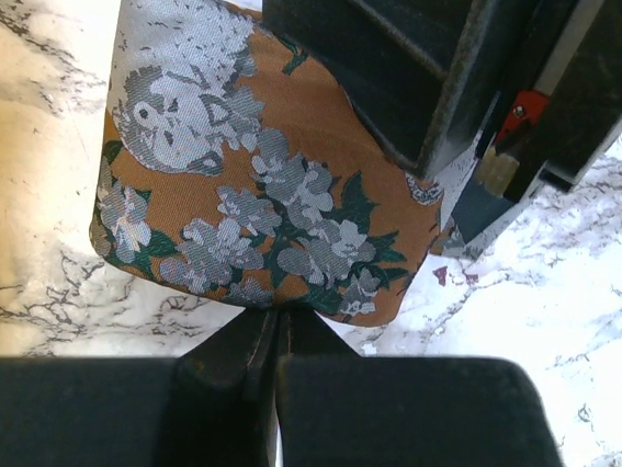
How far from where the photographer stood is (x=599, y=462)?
0.256 meters

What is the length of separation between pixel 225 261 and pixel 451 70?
66mm

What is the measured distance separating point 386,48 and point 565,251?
0.540 ft

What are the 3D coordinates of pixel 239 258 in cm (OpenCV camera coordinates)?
(-1.8, 0.6, 10.6)

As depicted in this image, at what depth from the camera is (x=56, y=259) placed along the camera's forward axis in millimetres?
141

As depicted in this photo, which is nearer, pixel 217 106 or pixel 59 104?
pixel 217 106

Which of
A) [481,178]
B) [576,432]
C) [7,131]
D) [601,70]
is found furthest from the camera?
[576,432]

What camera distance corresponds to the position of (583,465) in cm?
25.2

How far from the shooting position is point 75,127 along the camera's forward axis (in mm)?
134

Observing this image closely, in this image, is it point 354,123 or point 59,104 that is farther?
point 59,104

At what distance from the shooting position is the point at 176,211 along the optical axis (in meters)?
0.100

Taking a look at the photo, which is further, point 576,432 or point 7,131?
point 576,432

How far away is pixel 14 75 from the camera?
0.126 meters

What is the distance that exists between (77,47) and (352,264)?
0.107 metres

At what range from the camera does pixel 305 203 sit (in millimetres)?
103

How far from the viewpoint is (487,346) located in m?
0.209

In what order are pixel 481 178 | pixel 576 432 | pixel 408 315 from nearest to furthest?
pixel 481 178, pixel 408 315, pixel 576 432

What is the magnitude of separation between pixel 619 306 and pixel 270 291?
8.55 inches

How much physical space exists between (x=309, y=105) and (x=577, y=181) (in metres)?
0.055

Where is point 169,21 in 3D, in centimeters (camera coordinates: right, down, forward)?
(-2.9, -4.4, 8.8)

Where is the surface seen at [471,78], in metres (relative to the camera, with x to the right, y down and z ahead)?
(0.028, -0.027, 0.076)

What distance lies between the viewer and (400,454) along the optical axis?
3.0cm

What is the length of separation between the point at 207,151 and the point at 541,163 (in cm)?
6.7
